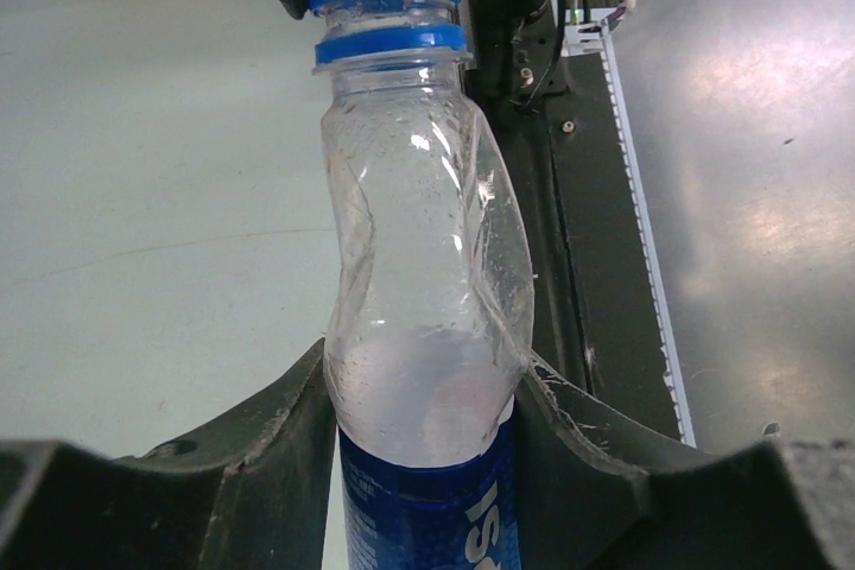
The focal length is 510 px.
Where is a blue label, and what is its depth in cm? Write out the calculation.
Location: (426, 511)
Edges: (344, 500), (514, 494)
Span in the image = √((514 - 344)² + (500 - 494)²) = 170 px
Real span ≈ 3.7 cm
Distance from the camera = focal length · real span / span in the image = 510 · 3.7 / 170 = 11.1 cm
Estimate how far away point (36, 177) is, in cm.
40.2
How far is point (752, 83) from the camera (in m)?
0.436
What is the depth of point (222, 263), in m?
0.389
